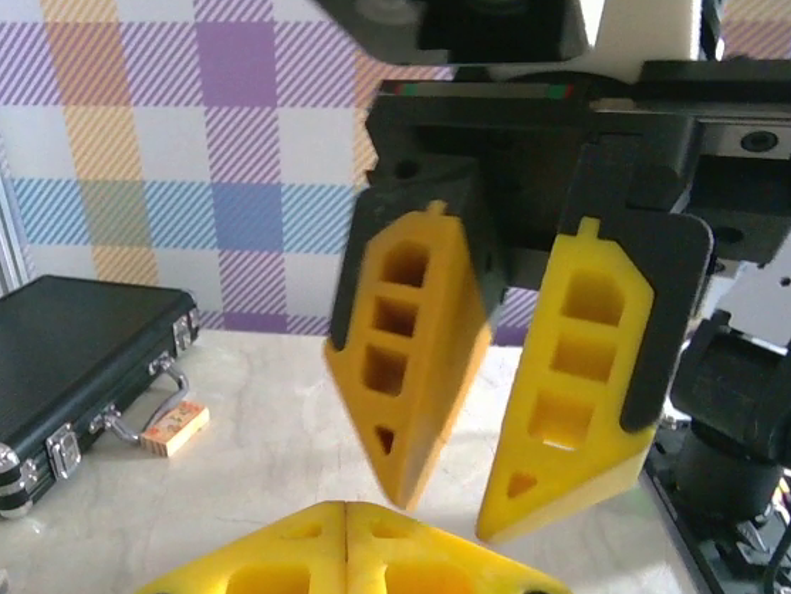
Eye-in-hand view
Input: Swiping the small orange tag located at (186, 418) away from the gripper: right or left, from the camera's view?
A) left B) right
Output: A
Input: Suppose the arm on whichever side of the frame is closer handles the black case located at (3, 394). Is that the left-side arm?
A) no B) yes
Output: B
Input: On which side of the small orange tag located at (186, 418), left or right as the camera sees it, should a brace go so it doesn't tip when the gripper pulls it sideways?
A) left B) right
Output: B
